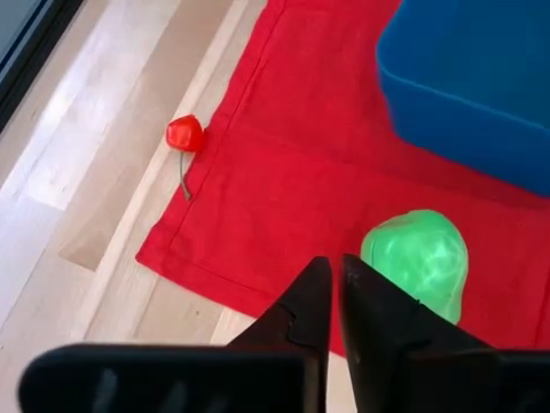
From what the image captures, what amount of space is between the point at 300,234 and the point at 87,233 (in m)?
0.144

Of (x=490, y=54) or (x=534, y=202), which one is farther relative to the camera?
(x=490, y=54)

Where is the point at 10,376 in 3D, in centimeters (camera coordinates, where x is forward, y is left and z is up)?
(22.8, 16.0, -10.3)

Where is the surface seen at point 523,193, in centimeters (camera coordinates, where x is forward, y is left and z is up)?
(19.7, -13.7, 0.7)

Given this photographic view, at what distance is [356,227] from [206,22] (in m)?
0.204

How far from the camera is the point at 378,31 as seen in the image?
255 mm

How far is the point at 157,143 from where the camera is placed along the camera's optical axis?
10.42 inches

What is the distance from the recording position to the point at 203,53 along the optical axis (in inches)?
11.21

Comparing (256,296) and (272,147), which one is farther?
(272,147)

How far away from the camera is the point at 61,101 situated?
30.1 cm

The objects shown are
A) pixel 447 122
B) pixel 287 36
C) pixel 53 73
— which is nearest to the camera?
pixel 447 122

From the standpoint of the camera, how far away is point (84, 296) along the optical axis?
0.776ft

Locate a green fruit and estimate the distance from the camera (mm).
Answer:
(416,258), 160 mm

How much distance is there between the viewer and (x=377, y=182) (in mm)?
219

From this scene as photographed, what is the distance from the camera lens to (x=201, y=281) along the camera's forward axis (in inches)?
8.72

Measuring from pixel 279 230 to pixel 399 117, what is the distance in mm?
93

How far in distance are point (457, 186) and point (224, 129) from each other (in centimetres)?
15.3

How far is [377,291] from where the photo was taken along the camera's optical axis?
0.257ft
